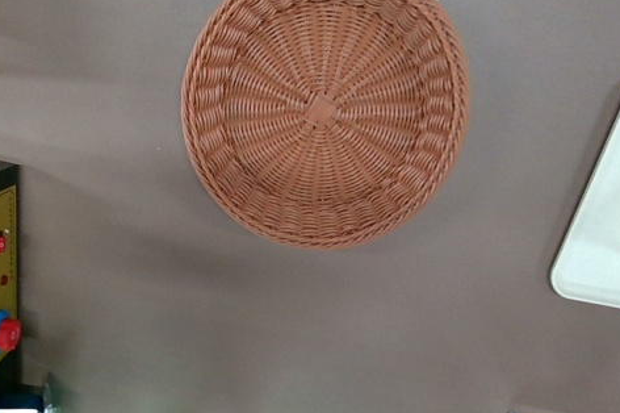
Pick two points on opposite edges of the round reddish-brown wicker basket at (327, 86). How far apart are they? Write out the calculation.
Physical span ≈ 28.9 cm
Edge pixels: (183, 100), (468, 100)
Span in pixels = 468 − 183 = 285 px
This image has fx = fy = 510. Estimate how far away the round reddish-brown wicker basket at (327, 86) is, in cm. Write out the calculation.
Depth = focal length × physical span / span in pixels = 510 × 28.9 / 285 = 51.7 cm
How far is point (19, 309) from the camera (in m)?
0.710
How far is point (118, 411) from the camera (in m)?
0.765
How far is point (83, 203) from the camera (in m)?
0.644
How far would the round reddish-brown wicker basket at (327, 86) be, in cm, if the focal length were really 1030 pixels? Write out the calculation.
Depth = focal length × physical span / span in pixels = 1030 × 28.9 / 285 = 104.4 cm
